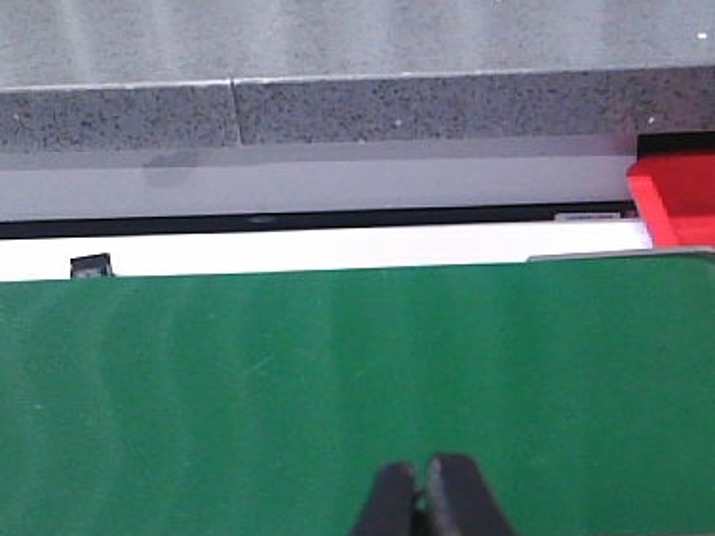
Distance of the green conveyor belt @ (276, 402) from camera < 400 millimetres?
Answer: yes
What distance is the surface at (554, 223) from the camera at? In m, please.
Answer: 0.547 metres
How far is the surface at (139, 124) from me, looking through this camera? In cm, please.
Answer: 53.2 centimetres
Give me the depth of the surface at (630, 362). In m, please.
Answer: 0.305 metres
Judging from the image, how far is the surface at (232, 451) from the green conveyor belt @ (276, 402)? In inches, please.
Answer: 1.0 inches
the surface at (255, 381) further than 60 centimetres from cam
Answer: no
